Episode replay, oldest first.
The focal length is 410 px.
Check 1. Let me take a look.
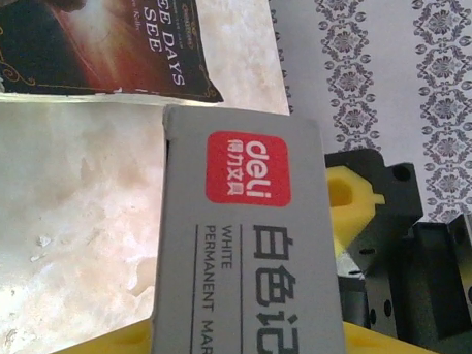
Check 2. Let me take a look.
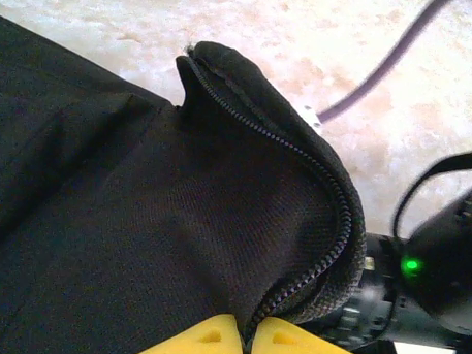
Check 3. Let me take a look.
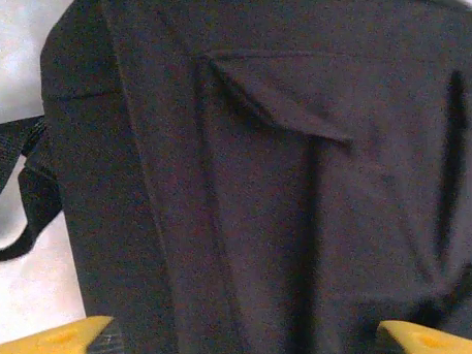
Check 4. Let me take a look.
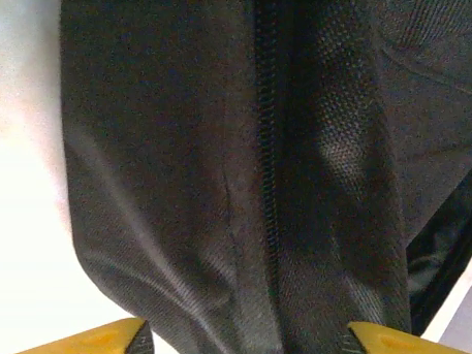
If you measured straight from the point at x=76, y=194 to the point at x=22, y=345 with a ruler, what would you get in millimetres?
88
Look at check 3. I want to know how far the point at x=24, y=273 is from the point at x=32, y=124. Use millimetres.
84
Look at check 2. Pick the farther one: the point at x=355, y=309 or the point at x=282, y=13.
point at x=282, y=13
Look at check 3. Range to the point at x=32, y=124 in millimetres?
190
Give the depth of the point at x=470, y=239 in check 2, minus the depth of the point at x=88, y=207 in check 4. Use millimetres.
-27
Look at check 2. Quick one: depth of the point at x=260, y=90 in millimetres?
126
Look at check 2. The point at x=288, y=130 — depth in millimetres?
114
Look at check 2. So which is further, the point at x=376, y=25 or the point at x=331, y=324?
point at x=376, y=25
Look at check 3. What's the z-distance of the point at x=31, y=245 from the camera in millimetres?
213
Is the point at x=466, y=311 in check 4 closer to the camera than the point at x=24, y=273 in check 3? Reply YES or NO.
NO
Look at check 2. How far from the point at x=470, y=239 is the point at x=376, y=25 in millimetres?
550
